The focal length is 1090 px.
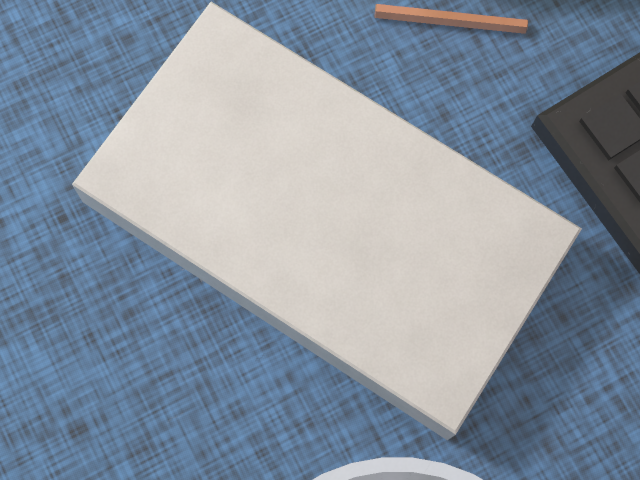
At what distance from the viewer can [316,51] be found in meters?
0.376

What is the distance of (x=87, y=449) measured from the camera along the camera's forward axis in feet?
1.110

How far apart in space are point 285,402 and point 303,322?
3.0 cm

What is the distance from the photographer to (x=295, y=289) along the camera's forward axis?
333 millimetres

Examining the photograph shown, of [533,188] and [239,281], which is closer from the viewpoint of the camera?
[239,281]

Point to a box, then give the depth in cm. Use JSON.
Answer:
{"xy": [328, 218], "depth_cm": 33.9}

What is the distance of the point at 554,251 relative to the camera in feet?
1.108

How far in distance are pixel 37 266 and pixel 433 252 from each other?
0.419ft

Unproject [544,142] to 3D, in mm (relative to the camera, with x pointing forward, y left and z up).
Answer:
(366, -75, 33)

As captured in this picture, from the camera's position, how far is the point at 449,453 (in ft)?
1.117

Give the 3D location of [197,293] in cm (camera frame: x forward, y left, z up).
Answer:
(35.2, 4.0, -1.7)

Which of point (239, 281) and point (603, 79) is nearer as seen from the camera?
point (239, 281)

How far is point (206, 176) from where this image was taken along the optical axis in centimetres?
34.2

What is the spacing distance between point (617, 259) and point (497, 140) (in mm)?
56

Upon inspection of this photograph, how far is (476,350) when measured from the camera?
329mm

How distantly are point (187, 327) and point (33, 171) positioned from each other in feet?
0.244

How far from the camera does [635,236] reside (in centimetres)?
34.7
